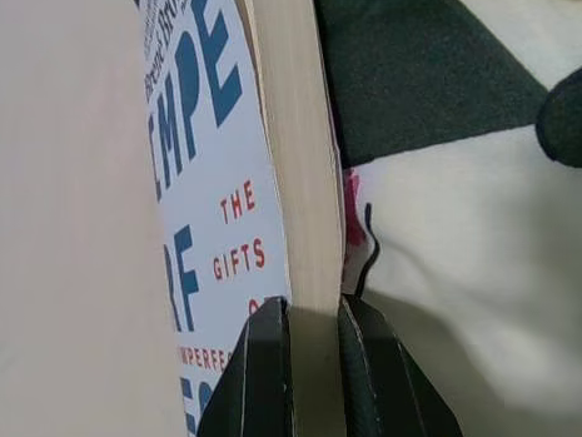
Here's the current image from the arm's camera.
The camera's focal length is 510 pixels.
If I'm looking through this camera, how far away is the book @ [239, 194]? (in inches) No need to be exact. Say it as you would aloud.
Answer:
five inches
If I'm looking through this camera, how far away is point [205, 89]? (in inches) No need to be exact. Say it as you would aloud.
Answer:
six inches
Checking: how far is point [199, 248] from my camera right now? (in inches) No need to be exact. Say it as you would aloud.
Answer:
six inches
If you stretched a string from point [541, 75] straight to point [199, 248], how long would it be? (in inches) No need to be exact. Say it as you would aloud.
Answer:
four inches
